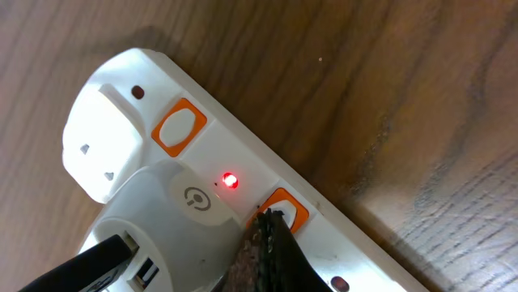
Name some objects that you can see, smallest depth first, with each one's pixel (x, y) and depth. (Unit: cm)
1. black USB plug: [95, 269]; 6.7 cm
2. white power strip: [139, 109]; 10.9 cm

